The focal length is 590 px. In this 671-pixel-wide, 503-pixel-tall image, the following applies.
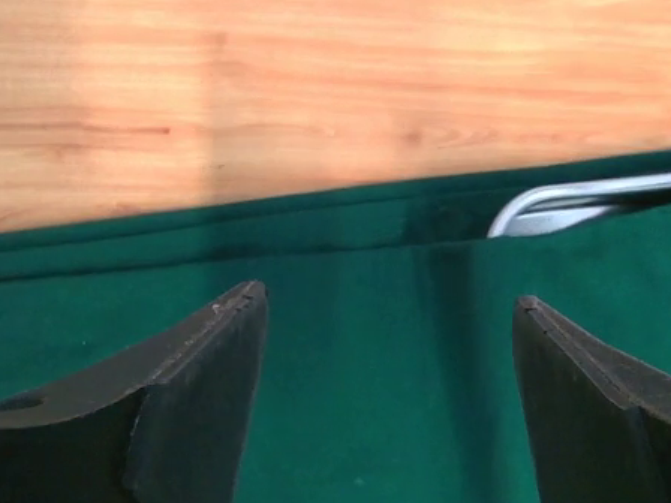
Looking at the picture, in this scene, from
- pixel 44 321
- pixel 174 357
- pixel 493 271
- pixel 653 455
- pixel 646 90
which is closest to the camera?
pixel 653 455

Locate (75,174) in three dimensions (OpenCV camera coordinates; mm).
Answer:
(-98, -29, 230)

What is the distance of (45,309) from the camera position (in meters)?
0.226

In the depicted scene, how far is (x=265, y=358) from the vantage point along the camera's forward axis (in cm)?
23.8

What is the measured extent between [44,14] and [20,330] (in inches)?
4.71

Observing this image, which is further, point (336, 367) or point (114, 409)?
point (336, 367)

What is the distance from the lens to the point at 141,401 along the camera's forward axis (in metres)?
0.081

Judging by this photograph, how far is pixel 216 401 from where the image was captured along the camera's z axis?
4.44 inches

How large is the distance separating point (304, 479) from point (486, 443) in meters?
0.077

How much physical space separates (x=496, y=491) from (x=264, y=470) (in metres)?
0.098

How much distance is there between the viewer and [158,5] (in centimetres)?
23.7

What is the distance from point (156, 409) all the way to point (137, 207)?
16.1 centimetres

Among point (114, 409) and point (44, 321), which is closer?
point (114, 409)

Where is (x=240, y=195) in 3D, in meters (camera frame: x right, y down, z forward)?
(-0.038, -0.023, 0.241)

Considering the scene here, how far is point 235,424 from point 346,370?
12.0cm

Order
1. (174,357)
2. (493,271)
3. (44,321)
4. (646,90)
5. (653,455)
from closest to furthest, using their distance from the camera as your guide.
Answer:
(653,455), (174,357), (44,321), (493,271), (646,90)

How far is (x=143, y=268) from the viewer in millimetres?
232

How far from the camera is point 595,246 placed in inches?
10.29

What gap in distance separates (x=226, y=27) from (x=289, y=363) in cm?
14.0

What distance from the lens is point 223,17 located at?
0.242 meters

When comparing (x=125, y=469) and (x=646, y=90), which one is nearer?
(x=125, y=469)

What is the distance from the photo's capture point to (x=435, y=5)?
0.850 feet

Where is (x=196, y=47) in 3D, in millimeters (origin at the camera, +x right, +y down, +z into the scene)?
(-56, -83, 240)
